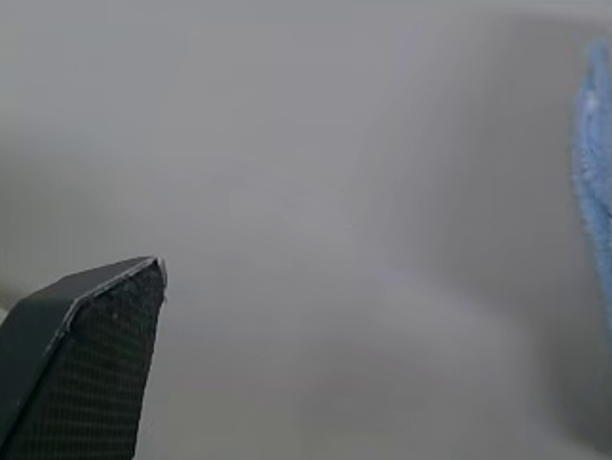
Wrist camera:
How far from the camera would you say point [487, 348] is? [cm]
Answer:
About 20.0 centimetres.
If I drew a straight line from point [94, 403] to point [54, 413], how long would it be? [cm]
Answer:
About 0.9 centimetres.
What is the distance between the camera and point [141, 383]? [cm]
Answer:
About 9.5 centimetres.
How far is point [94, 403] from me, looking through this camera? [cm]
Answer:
About 7.8 centimetres.
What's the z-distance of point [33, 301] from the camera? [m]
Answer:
About 0.080 metres.
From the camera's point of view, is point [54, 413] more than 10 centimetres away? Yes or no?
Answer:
No.
